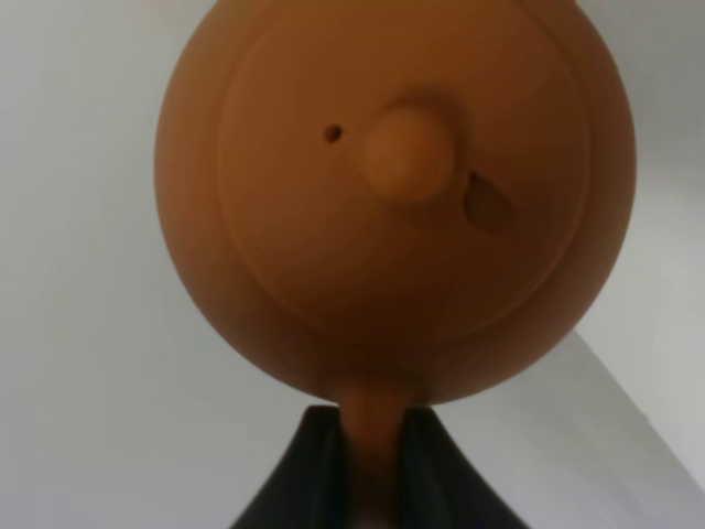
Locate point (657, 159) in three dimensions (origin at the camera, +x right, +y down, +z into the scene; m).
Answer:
(0.095, -0.032, 0.210)

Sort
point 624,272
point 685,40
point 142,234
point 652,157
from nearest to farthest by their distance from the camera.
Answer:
point 685,40 → point 652,157 → point 624,272 → point 142,234

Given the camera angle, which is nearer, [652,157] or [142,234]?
[652,157]

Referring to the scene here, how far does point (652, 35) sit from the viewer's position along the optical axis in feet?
0.60

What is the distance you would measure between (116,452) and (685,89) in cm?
30.3

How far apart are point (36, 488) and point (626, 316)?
29.6cm

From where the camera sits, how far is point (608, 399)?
1.068 ft

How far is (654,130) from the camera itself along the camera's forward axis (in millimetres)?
204

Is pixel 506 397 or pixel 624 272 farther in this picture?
pixel 506 397

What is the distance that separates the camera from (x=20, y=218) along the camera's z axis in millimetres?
305

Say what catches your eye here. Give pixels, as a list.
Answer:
- round orange-brown clay teapot (397, 198)

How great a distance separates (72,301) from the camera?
32.1 centimetres

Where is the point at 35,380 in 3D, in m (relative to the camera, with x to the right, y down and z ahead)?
(-0.154, 0.058, 0.329)

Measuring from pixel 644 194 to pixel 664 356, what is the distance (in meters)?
0.08

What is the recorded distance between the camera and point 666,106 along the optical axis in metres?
0.20

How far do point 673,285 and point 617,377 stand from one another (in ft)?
0.26

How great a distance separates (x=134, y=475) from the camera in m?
0.35

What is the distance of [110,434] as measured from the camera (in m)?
0.34
